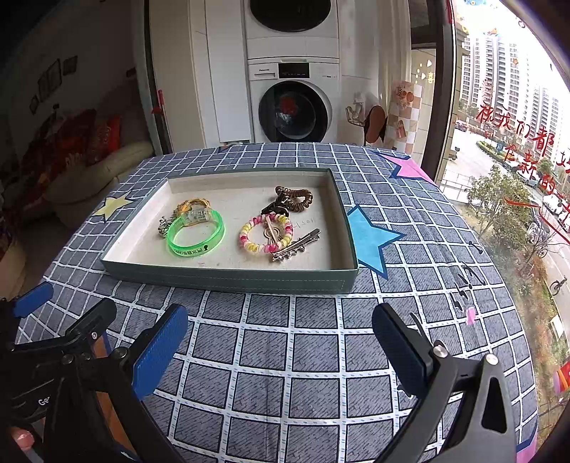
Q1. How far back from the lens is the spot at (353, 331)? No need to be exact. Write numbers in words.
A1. seventeen centimetres

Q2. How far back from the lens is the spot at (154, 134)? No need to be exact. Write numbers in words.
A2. one hundred twelve centimetres

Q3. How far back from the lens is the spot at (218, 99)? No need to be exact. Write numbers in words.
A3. one hundred twenty-four centimetres

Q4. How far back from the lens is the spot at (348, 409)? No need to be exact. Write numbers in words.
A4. twelve centimetres

